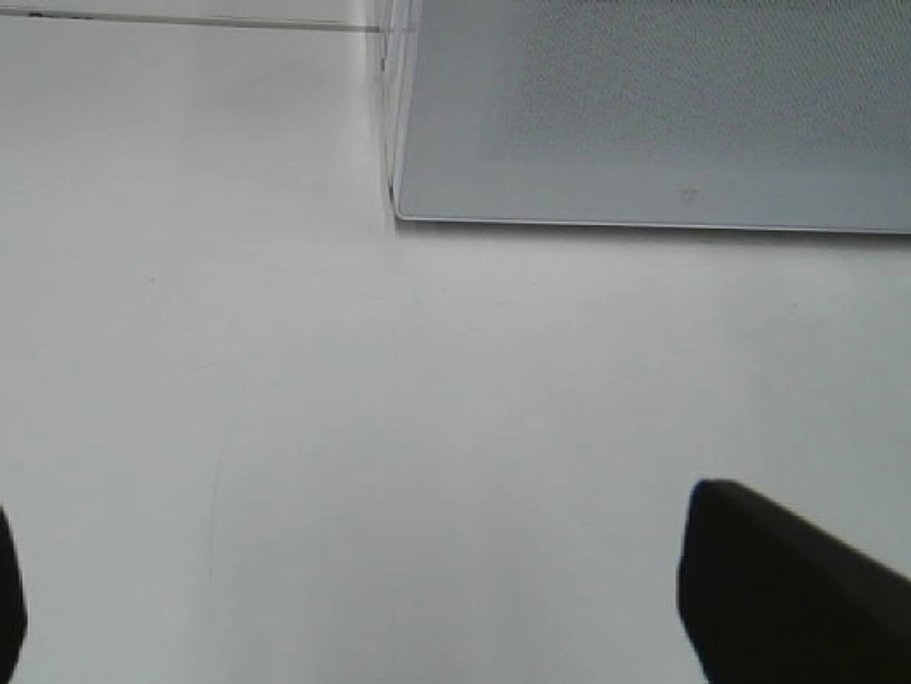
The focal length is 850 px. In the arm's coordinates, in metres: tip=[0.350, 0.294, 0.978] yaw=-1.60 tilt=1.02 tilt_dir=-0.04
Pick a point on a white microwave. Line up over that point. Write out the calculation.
White microwave: pixel (697, 113)
Where the gripper would land: below the image
Error right in the image ≈ 0.193 m
Error up in the image ≈ 0.350 m
Image right, in the arm's axes = (cos(yaw), sin(yaw)) = (cos(-1.60), sin(-1.60)) = (-0.029, -1.000)
Image up, in the arm's axes = (-sin(yaw), cos(yaw)) = (1.000, -0.029)
Move = error right × image right + error up × image up = 0.193 × (-0.029, -1.000) + 0.350 × (1.000, -0.029) = (0.344, -0.203) m
Target = tip + move = (0.350, 0.294) + (0.344, -0.203) = (0.694, 0.091) m
Distance to move = √(0.344² + (-0.203)²) = 0.399 m
Lined up to begin with (within 0.02 m)? 0.399 ≥ 0.02, so no
